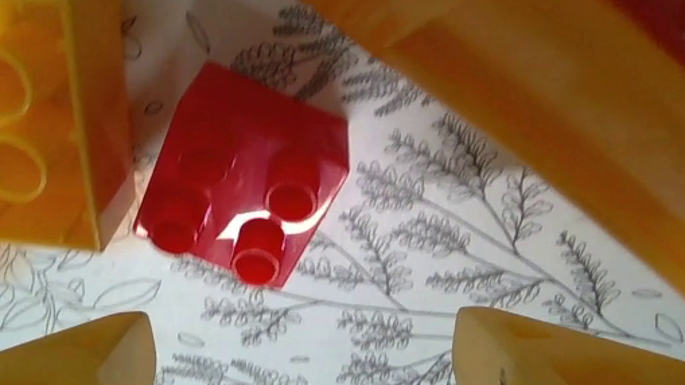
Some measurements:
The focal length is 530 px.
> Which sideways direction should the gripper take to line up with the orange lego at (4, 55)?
Left.
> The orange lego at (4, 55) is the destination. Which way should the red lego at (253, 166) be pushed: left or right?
Left.
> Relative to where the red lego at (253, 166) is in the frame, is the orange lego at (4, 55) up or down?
Up.
